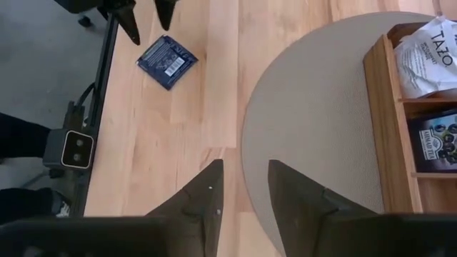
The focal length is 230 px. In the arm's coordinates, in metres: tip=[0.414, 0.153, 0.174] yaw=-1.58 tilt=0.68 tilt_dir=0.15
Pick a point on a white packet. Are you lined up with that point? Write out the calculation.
White packet: pixel (432, 58)
Going straight down, the gripper lands at: (254, 191)
Gap right in the image ≈ 0.186 m
Gap up in the image ≈ 0.127 m
Image right, in the arm's axes = (cos(yaw), sin(yaw)) = (cos(-1.58), sin(-1.58)) = (-0.009, -1.000)
Image up, in the arm's axes = (-sin(yaw), cos(yaw)) = (1.000, -0.009)
Move = gap right × image right + gap up × image up = 0.186 × (-0.009, -1.000) + 0.127 × (1.000, -0.009) = (0.125, -0.187) m
Target = tip + move = (0.414, 0.153) + (0.125, -0.187) = (0.539, -0.034) m
Distance to move = √(0.125² + (-0.187)²) = 0.225 m
Lined up (within 0.02 m)? 0.225 ≥ 0.02, so no
